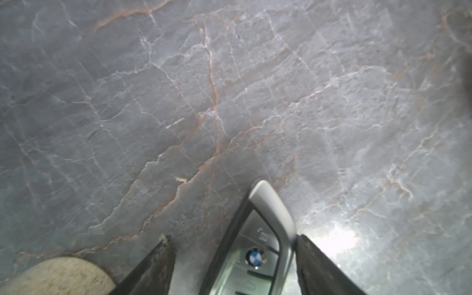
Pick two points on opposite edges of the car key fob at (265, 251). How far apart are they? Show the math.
Actual size ≈ 3.8 cm
Edge pixels: (224, 234), (290, 262)
Apparent size = √((290 − 224)² + (262 − 234)²) = 72 px
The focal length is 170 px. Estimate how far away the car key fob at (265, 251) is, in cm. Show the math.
Distance from the camera = focal length × actual size ÷ apparent size = 170 × 3.8 ÷ 72 = 9.0 cm
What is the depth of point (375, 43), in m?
0.10
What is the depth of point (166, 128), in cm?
9.5
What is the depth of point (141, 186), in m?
0.10
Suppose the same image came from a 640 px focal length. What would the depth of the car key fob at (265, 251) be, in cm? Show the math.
Distance from the camera = focal length × actual size ÷ apparent size = 640 × 3.8 ÷ 72 = 33.8 cm
